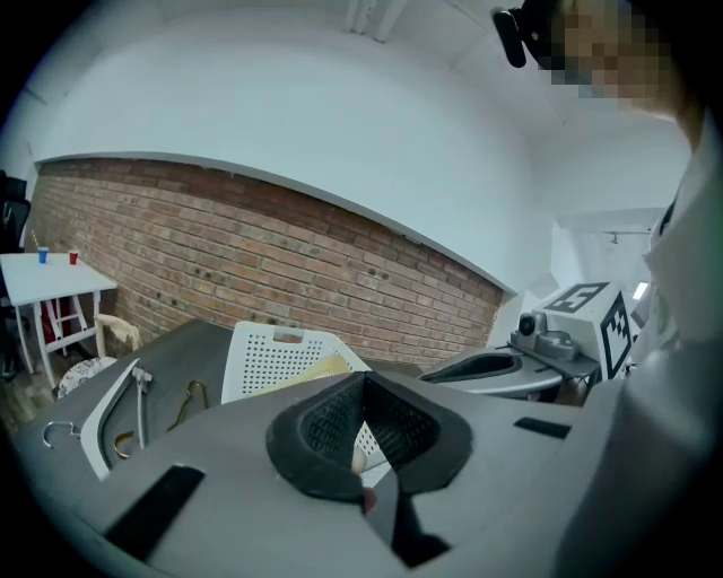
point column 351, row 132 vs point column 490, row 377 farther ... Point column 351, row 132
depth reading for point column 403, row 256 ... 87.0 cm
real distance point column 351, row 132 to point column 503, row 390 ... 90.3 cm
nearer to lens (point column 499, row 295 / point column 503, row 390) ... Point column 503, row 390
range point column 403, row 256 to point column 499, row 295 ... 97.1 cm
